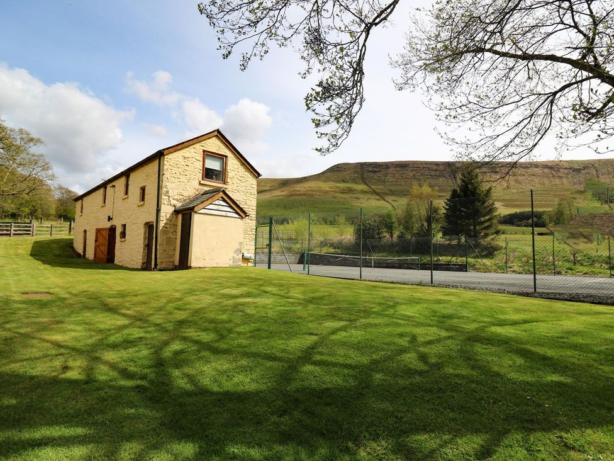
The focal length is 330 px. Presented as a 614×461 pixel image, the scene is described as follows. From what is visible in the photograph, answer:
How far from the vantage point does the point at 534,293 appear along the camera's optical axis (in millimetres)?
10289

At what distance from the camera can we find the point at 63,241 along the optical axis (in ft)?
116

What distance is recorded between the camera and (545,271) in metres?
21.2

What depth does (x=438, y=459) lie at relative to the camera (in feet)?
8.10

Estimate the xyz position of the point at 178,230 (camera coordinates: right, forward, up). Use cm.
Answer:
(-697, 1773, 2)

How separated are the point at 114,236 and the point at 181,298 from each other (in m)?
18.3

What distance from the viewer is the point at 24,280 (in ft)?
40.1

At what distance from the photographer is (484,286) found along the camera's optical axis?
12.6 meters

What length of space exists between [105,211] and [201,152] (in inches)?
443

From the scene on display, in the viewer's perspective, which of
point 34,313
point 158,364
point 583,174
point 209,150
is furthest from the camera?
point 583,174

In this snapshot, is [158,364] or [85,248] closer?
[158,364]

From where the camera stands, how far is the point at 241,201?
20953 millimetres

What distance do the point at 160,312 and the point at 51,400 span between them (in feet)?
12.5

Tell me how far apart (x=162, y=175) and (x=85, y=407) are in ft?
52.6

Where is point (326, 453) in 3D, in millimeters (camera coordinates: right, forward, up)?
(154, 2539, -1726)

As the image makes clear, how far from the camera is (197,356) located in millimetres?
4461

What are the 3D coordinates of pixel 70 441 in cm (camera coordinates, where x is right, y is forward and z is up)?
(-194, 268, -172)

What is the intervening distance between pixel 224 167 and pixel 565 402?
64.4ft

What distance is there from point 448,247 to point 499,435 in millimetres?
26601

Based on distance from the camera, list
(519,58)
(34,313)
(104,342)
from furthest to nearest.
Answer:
1. (519,58)
2. (34,313)
3. (104,342)

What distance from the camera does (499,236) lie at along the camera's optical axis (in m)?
24.2

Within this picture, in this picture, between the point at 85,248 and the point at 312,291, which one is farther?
the point at 85,248

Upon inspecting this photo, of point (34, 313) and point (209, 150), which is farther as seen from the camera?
point (209, 150)
